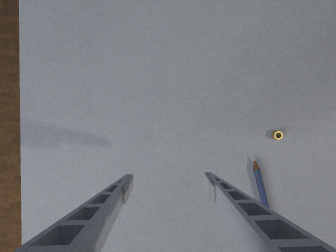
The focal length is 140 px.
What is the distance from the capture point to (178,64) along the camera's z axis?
21.2cm

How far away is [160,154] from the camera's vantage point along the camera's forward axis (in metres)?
0.222

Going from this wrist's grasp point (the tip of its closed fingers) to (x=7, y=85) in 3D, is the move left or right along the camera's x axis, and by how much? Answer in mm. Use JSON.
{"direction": "left", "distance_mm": 1070}

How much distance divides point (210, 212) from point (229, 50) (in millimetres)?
259

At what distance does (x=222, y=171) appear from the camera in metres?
0.223

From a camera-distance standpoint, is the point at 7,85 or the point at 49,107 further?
the point at 7,85

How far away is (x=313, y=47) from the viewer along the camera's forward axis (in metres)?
0.209

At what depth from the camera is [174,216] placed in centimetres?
22.9

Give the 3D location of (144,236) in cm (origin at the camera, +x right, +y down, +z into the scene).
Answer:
(-4.0, 18.6, 23.2)

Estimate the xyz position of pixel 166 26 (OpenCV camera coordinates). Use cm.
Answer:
(-0.3, -15.0, 20.8)

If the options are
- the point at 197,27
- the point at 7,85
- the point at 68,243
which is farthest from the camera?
the point at 7,85

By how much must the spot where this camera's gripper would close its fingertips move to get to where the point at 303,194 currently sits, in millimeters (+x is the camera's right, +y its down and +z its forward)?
(220, 62, 94)

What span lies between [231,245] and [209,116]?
0.723ft

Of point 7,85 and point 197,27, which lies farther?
point 7,85

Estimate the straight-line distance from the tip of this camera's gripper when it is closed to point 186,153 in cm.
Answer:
9.6

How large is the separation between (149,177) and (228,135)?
0.144m

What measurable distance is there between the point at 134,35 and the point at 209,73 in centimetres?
12.8

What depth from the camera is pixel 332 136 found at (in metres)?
0.218

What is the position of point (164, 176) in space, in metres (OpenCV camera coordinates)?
(-0.006, 0.082, 0.224)

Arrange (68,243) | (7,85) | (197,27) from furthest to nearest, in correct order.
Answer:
1. (7,85)
2. (197,27)
3. (68,243)

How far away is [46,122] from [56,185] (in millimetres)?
103

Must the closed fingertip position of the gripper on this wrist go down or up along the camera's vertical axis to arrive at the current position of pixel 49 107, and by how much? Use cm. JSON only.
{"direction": "up", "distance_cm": 8.0}

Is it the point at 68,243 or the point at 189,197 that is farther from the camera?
the point at 189,197

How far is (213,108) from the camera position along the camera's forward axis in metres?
0.216

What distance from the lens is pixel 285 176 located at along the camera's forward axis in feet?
0.732

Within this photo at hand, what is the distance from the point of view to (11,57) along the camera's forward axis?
905mm

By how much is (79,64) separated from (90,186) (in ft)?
0.638
